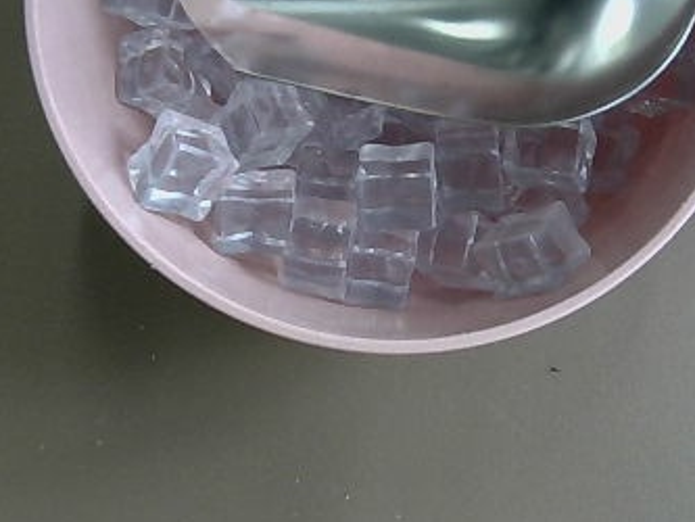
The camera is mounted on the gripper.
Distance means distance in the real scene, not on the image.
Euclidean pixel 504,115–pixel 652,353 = 124 millimeters
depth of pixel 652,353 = 342 millimeters
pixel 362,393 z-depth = 344 millimeters
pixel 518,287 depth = 283 millimeters
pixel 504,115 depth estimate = 266 millimeters
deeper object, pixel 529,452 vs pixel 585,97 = pixel 529,452
